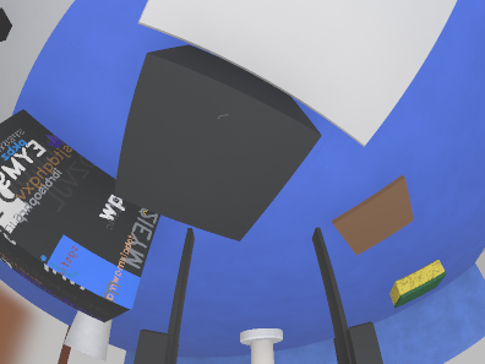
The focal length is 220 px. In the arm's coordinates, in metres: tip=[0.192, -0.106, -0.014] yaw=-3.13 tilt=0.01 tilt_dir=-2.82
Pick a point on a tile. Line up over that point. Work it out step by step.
Tile: at (376, 217)
Going straight down, the gripper lands at: (252, 203)
Offset right in the image ≈ 0.111 m
Offset up in the image ≈ -0.017 m
Image right, in the arm's axes = (cos(yaw), sin(yaw)) = (cos(-3.13), sin(-3.13)) = (-1.000, -0.012)
Image up, in the arm's axes = (-sin(yaw), cos(yaw)) = (0.012, -1.000)
Move = offset right * image right + offset up * image up = 0.111 * (-1.000, -0.012) + (-0.017) * (0.012, -1.000) = (-0.111, 0.016) m
Goal = tip + move = (0.192, -0.106) + (-0.111, 0.016) = (0.081, -0.090) m
Length of the move = sqrt((-0.111)^2 + 0.016^2) = 0.112 m
Already lined up (within 0.02 m)? 0.112 >= 0.02, so no
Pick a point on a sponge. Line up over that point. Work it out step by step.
Sponge: at (416, 283)
Going straight down, the gripper lands at: (252, 203)
Offset right in the image ≈ 0.276 m
Offset up in the image ≈ -0.174 m
Image right, in the arm's axes = (cos(yaw), sin(yaw)) = (cos(-3.13), sin(-3.13)) = (-1.000, -0.012)
Image up, in the arm's axes = (-sin(yaw), cos(yaw)) = (0.012, -1.000)
Move = offset right * image right + offset up * image up = 0.276 * (-1.000, -0.012) + (-0.174) * (0.012, -1.000) = (-0.278, 0.171) m
Goal = tip + move = (0.192, -0.106) + (-0.278, 0.171) = (-0.086, 0.065) m
Length of the move = sqrt((-0.278)^2 + 0.171^2) = 0.326 m
Already lined up (within 0.02 m)? 0.326 >= 0.02, so no
